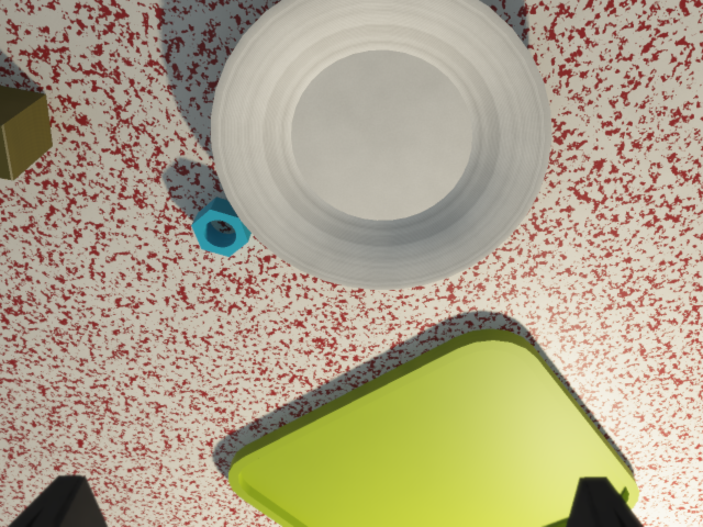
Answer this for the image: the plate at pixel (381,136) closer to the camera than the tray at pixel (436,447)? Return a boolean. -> True
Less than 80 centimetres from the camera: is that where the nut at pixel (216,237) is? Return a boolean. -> True
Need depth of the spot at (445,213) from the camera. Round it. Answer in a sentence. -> The spot at (445,213) sits 0.30 metres from the camera.
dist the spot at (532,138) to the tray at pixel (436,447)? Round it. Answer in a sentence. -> Measured in 3D, the distance from the spot at (532,138) to the tray at pixel (436,447) is 0.24 metres.
